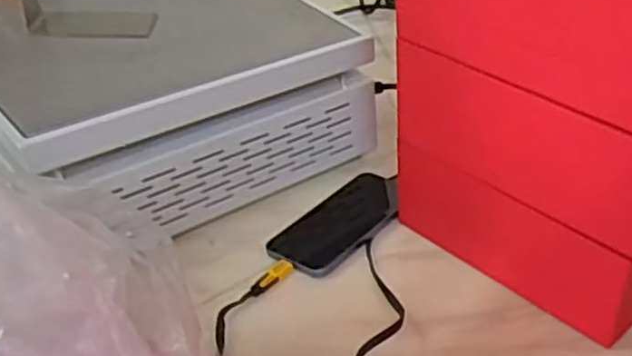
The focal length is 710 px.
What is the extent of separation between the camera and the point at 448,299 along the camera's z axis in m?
0.596

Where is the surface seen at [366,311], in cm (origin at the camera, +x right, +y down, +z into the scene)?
(4.3, 11.2, 58.8)

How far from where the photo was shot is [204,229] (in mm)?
676

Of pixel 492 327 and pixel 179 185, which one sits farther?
pixel 179 185

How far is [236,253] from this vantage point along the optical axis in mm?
702

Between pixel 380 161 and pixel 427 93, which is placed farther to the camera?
pixel 380 161

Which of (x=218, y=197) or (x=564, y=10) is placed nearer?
(x=564, y=10)

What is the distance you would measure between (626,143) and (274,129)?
343mm

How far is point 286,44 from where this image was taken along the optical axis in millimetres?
704

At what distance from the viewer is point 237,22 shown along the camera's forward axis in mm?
738

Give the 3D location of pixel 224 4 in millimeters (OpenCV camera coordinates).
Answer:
(-81, -165, 764)

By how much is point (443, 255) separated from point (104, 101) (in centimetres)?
30.4

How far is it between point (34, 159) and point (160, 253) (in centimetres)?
16.0

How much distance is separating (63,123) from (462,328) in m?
0.343

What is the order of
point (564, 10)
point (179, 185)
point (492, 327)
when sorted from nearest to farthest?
1. point (564, 10)
2. point (492, 327)
3. point (179, 185)

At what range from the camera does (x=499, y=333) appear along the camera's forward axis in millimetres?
552

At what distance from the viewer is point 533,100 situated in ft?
1.611

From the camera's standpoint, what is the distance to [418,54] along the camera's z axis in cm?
56.2

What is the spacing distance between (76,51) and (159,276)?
1.070 feet

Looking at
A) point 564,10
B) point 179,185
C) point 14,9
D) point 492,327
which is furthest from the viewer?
point 14,9

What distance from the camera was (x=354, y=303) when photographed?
59.8 cm

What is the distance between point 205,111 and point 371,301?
0.215 m

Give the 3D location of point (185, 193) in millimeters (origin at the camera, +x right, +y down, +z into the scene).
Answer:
(-107, 17, 663)
